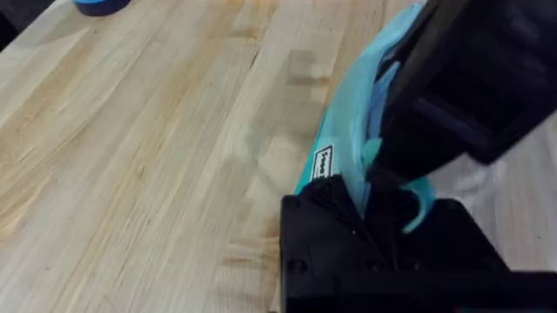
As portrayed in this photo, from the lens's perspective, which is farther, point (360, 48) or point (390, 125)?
point (360, 48)

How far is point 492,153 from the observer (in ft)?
0.304

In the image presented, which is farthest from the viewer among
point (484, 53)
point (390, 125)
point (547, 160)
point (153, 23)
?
point (153, 23)

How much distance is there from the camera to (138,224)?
0.266m

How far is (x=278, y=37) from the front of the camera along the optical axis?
0.381m

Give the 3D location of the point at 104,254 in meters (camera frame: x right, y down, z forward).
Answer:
(-0.137, 0.076, 0.254)

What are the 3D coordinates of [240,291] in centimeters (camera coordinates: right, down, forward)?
(-2.6, 9.8, 23.4)

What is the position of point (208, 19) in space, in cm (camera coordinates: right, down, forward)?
(-8.7, -18.0, 40.7)

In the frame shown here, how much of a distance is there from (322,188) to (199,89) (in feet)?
0.726

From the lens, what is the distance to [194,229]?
261 millimetres

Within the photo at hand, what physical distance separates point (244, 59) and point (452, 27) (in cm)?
30.4

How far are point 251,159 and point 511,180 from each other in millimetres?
225

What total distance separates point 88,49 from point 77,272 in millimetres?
274

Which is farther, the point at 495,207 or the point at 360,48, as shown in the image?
the point at 360,48

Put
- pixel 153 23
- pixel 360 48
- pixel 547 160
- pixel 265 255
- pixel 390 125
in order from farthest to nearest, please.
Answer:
pixel 153 23 → pixel 360 48 → pixel 547 160 → pixel 265 255 → pixel 390 125

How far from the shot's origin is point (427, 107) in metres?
0.093

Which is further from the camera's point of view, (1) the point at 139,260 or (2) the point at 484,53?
(1) the point at 139,260

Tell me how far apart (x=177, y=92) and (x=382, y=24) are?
255 mm

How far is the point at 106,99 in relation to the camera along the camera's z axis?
343 millimetres

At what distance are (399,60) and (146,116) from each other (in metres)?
0.256

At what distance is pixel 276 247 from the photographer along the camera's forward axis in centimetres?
25.0

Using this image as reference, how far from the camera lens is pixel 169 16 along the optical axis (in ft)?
1.364

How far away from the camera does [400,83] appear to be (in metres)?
0.100
